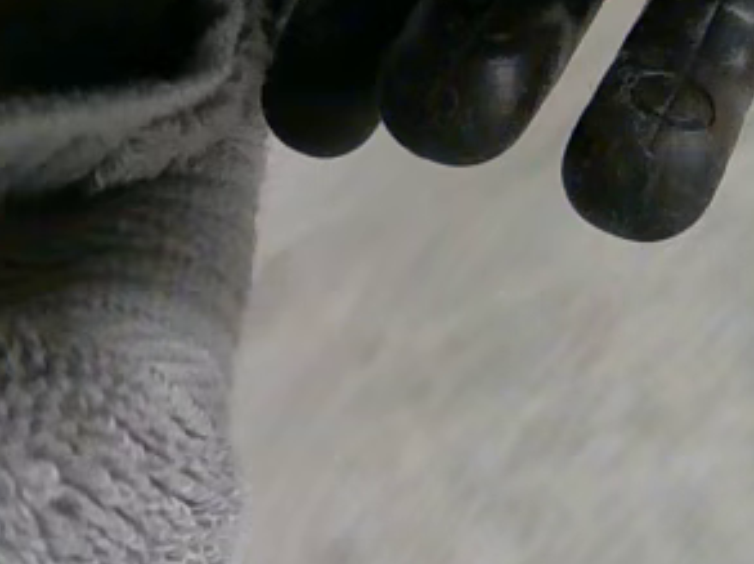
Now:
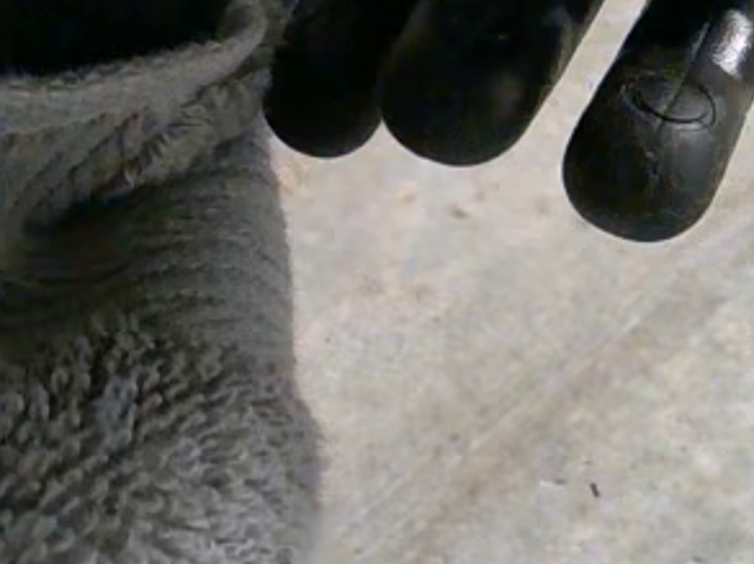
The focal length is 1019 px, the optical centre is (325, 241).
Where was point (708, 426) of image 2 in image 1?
out of view
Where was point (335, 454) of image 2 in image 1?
hidden
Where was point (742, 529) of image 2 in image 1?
out of view
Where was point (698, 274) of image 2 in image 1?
out of view
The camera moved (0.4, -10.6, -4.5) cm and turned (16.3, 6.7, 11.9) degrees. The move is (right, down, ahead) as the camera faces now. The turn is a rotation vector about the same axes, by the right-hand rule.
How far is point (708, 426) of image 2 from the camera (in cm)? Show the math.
Match in image 1: out of view, so can't triangulate
Depth by eye ≈ 66.5 cm
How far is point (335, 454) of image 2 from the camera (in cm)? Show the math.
Match in image 1: hidden, so can't triangulate
Depth by eye ≈ 72.8 cm
